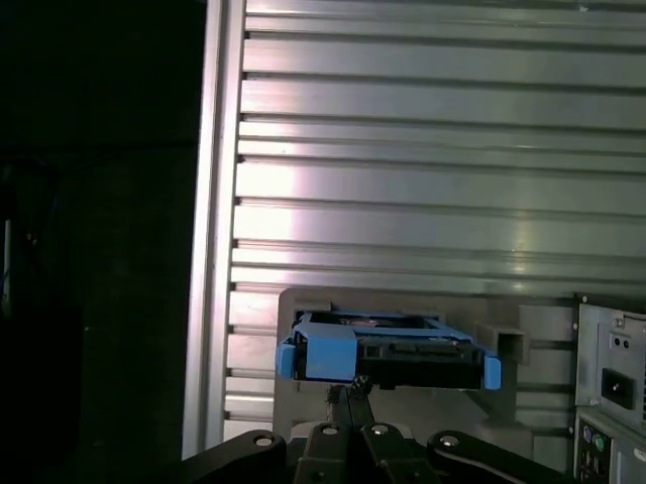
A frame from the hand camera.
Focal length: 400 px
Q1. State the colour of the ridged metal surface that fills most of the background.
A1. silver

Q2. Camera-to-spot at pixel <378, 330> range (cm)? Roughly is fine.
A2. 25 centimetres

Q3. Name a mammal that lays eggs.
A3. The platypus is a mammal that lays eggs.

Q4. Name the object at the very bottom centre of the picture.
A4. a black robot gripper

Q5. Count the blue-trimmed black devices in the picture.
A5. one

